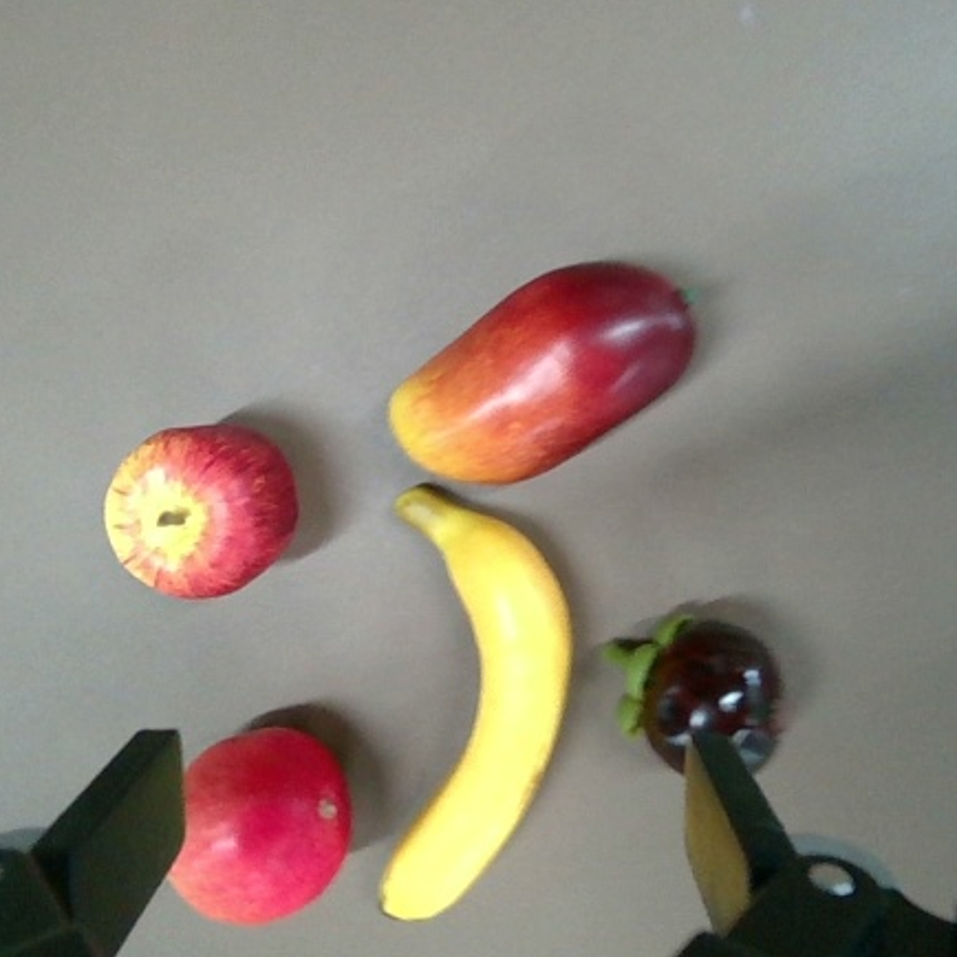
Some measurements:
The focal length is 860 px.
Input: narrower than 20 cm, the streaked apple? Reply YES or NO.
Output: YES
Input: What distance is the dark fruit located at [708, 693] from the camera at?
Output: 31.7 cm
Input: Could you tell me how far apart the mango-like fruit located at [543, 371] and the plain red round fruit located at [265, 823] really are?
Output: 21.0 cm
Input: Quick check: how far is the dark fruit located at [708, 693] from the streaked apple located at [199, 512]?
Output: 20.4 cm
